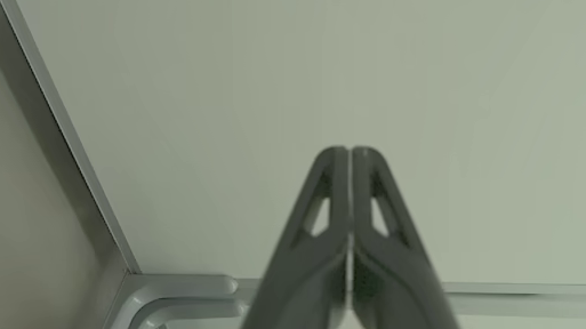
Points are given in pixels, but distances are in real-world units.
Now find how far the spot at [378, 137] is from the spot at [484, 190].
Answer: Estimated: 6 inches.
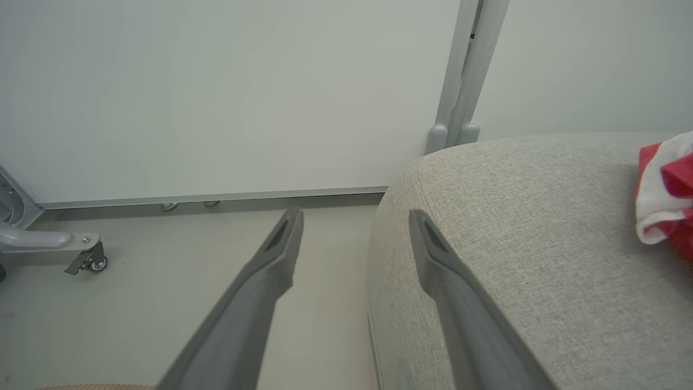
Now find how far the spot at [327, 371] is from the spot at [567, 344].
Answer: Estimated: 15 inches.
